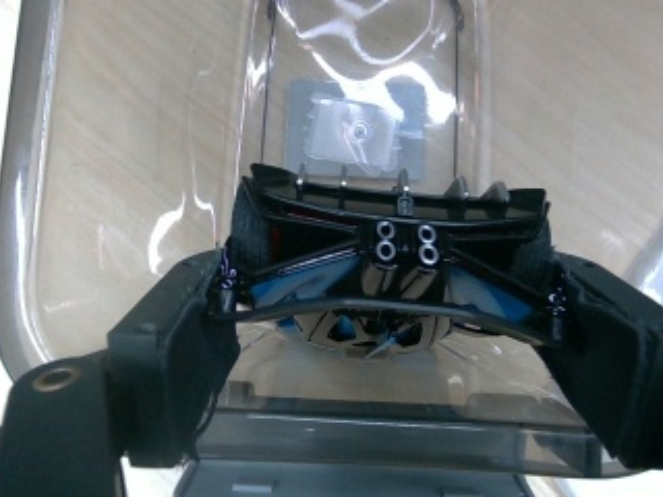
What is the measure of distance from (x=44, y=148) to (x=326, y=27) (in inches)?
6.24

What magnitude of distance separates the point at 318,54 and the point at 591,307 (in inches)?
8.03

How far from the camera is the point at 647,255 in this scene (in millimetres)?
226

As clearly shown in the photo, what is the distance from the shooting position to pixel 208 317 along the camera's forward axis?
8.2 centimetres

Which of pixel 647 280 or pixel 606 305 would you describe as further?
pixel 647 280

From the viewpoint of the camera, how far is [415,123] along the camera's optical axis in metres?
0.235

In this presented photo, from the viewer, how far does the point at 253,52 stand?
23.9 centimetres

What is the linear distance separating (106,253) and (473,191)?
188 mm

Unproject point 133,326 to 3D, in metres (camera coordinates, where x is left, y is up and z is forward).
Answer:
(0.030, -0.012, 0.068)

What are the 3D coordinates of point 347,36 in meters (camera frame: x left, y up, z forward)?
(-0.009, 0.114, 0.240)

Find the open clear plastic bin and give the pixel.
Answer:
(61, 187)

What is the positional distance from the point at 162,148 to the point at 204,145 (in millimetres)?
21

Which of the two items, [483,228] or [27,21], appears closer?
[483,228]

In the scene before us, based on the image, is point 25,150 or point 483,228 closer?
point 483,228

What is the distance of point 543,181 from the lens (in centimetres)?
23.1

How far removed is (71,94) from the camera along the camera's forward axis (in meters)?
0.234

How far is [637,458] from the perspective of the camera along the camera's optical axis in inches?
2.71

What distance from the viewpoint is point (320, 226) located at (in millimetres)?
95
